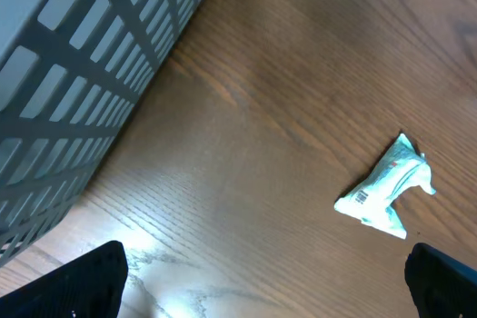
gripper tip distance to the grey slatted basket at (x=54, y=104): 12.8 cm
